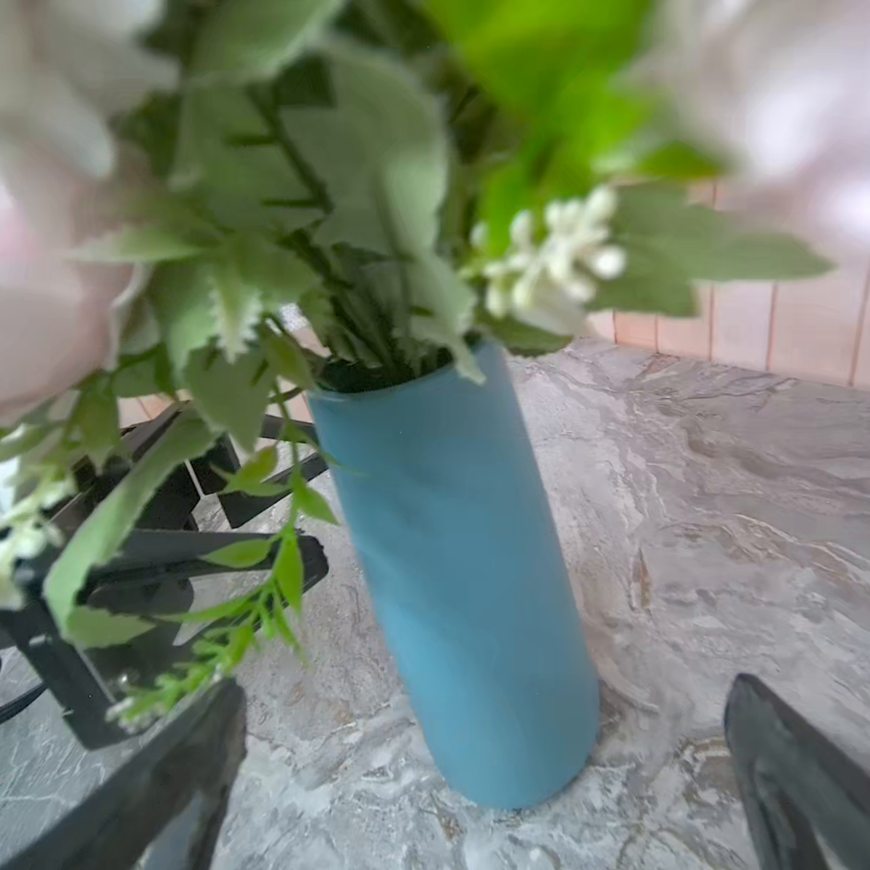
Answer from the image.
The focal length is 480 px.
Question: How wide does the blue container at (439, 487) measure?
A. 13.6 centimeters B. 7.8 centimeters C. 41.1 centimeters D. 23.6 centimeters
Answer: B

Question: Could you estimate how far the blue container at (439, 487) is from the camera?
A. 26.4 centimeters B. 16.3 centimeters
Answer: B

